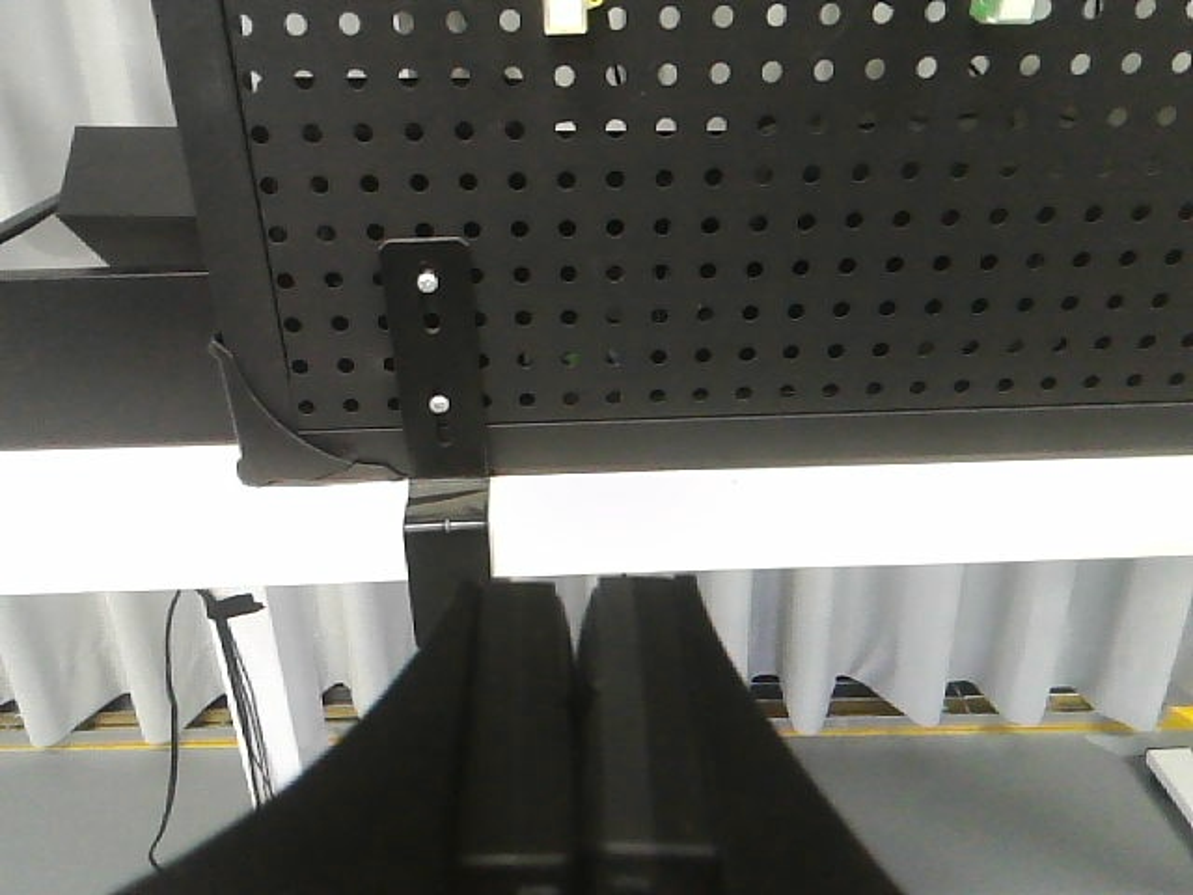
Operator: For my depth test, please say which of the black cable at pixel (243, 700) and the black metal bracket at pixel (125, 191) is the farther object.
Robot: Farther: the black cable
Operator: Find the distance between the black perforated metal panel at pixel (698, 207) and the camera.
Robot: The depth is 31.5 centimetres.
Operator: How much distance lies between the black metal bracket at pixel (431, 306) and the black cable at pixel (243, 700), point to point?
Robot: Estimated: 52.3 centimetres.
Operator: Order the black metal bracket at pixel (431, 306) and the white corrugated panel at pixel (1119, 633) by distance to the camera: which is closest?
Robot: That would be the black metal bracket.
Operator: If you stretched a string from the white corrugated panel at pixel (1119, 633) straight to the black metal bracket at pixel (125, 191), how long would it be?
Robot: It comes to 136.0 centimetres.
